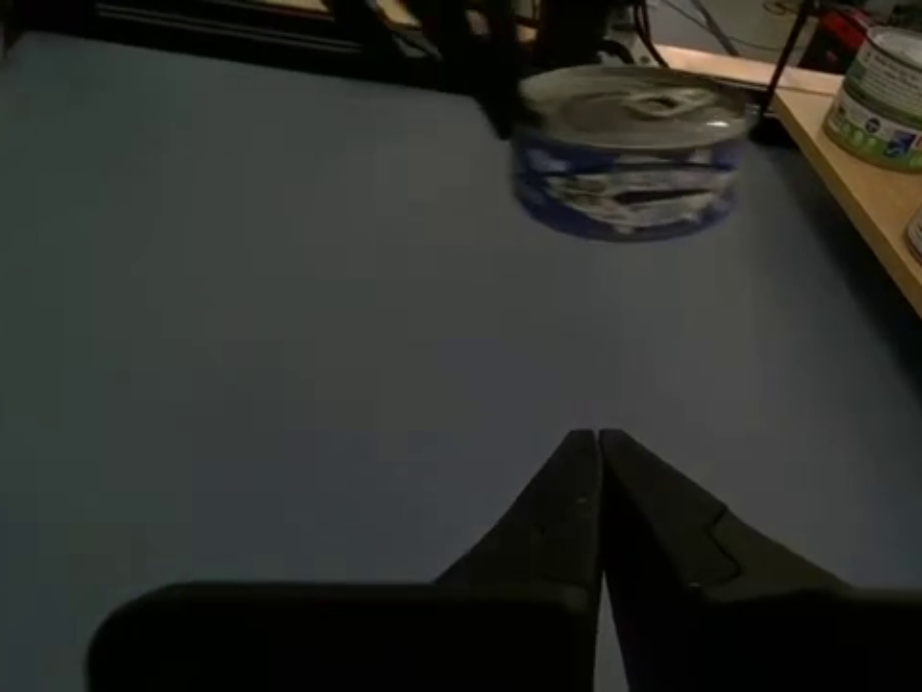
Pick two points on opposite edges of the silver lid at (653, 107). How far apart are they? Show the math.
Real span ≈ 7.3 cm
Endpoints: (534, 107), (746, 107)
Span in the image = 746 - 534 = 212 px
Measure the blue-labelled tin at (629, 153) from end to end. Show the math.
Real span ≈ 7.2 cm
Endpoints: (513, 149), (737, 157)
Span in the image = √((737 - 513)² + (157 - 149)²) = 224 px
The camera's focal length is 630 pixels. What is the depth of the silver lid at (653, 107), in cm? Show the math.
Depth = focal length × real span / span in the image = 630 × 7.3 / 212 = 21.7 cm
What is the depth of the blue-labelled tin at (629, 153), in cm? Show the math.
Depth = focal length × real span / span in the image = 630 × 7.2 / 224 = 20.2 cm
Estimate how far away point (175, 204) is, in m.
0.329
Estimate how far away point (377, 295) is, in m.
0.311
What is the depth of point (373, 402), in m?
0.266
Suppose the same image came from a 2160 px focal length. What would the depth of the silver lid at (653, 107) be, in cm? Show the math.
Depth = focal length × real span / span in the image = 2160 × 7.3 / 212 = 74.4 cm
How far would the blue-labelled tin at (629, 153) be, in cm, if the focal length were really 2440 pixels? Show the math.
Depth = focal length × real span / span in the image = 2440 × 7.2 / 224 = 78.4 cm
